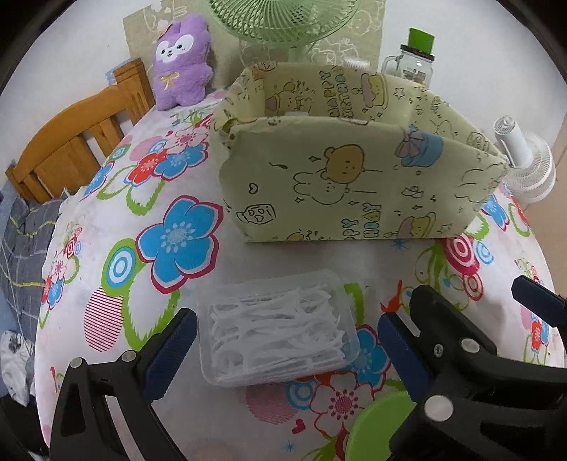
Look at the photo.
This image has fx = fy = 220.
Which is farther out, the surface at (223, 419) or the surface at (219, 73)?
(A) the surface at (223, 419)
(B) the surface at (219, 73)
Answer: B
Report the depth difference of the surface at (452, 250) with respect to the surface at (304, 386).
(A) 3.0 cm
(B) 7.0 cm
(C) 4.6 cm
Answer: C
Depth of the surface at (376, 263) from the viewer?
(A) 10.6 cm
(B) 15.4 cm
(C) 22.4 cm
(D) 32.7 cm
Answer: B
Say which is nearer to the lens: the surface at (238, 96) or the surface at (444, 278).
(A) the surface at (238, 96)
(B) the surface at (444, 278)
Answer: A
